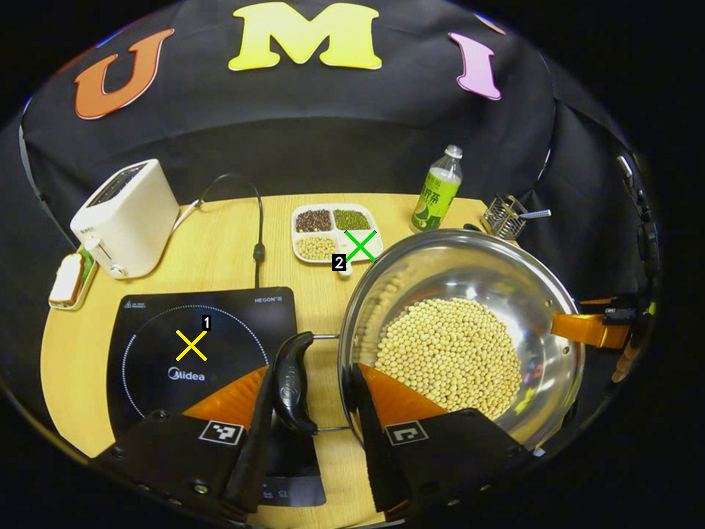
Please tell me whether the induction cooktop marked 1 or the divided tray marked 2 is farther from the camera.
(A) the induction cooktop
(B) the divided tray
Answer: (B)
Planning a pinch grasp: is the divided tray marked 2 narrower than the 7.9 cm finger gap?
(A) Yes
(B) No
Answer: (B)
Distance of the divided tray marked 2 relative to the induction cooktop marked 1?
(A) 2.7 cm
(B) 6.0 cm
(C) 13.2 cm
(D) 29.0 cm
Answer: (D)
